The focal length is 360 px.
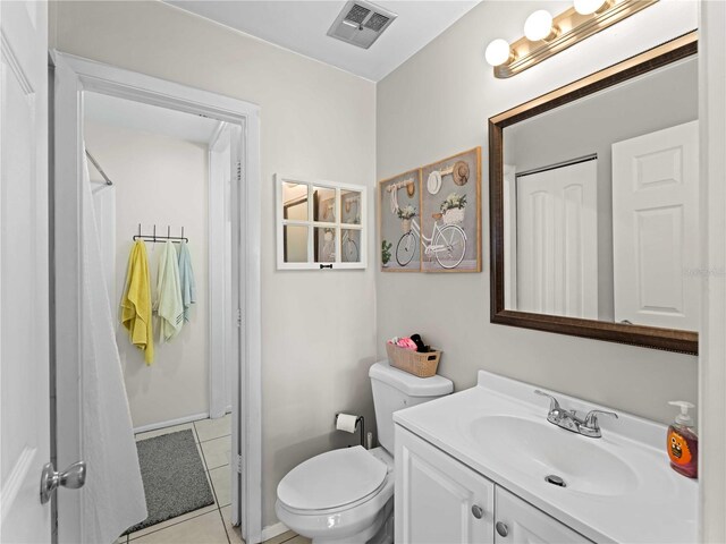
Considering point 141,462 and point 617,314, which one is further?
point 141,462

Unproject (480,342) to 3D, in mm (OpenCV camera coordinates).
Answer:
(490, 296, 1517)

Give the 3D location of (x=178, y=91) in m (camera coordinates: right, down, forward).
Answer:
(-0.78, -0.76, 1.54)

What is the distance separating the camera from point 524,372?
1.35 metres

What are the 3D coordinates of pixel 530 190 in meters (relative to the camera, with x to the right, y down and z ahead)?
(0.61, -0.30, 1.33)

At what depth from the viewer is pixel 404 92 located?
190 centimetres

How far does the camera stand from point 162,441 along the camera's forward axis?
8.80ft

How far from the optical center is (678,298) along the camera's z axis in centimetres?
97

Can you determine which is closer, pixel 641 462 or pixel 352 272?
pixel 641 462

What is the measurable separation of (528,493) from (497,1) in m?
1.67

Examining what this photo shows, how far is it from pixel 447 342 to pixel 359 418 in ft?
2.07

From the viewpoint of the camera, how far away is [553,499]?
2.63ft

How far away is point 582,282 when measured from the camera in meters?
1.19

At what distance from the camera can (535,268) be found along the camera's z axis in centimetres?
133

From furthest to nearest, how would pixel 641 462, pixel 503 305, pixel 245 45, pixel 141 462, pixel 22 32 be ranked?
pixel 141 462, pixel 245 45, pixel 503 305, pixel 641 462, pixel 22 32

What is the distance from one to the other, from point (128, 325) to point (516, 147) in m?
2.90

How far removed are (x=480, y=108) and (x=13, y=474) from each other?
1687 millimetres

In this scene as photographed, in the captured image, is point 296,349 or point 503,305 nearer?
point 503,305

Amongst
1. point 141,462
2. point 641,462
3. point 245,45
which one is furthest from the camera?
point 141,462

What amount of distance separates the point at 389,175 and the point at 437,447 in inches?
55.5

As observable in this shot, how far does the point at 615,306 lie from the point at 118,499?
83.6 inches

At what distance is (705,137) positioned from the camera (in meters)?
0.42

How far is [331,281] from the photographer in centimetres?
197
